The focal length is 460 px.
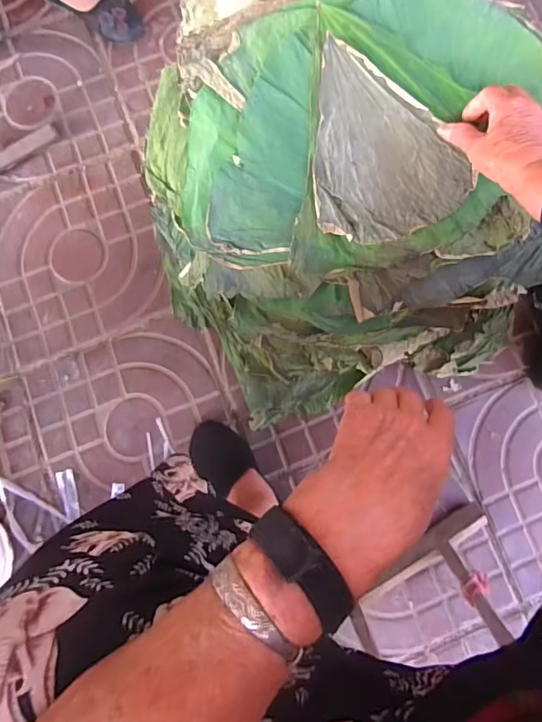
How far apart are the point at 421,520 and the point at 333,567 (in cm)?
6.3

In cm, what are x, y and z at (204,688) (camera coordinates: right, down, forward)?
(-2.8, 14.7, 24.3)

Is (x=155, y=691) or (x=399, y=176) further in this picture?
(x=399, y=176)

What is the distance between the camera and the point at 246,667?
0.806 ft

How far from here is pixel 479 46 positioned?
454mm

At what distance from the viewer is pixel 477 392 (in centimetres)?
73.7

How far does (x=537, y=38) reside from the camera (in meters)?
0.446

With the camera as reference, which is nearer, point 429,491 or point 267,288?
point 429,491

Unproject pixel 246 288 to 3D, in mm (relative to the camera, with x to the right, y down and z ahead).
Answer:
(-25, -87, 526)

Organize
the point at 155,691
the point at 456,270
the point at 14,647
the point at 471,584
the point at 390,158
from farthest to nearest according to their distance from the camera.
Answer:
the point at 471,584 → the point at 456,270 → the point at 390,158 → the point at 14,647 → the point at 155,691

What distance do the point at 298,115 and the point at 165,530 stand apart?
428 millimetres

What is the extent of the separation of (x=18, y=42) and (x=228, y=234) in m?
0.716

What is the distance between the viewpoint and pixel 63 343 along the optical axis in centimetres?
81.8

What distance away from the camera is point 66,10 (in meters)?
0.831

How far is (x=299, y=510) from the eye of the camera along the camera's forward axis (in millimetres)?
264

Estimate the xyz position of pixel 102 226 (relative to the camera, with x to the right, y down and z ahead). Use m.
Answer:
(-0.288, -0.243, 0.814)

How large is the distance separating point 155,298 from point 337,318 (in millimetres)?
373

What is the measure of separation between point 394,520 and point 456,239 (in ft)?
1.174

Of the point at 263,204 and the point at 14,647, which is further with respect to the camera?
the point at 263,204

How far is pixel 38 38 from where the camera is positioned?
2.778ft

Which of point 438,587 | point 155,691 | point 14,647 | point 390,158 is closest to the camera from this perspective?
point 155,691

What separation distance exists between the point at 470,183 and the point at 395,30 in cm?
18.6

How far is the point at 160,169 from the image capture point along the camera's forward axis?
0.553 m
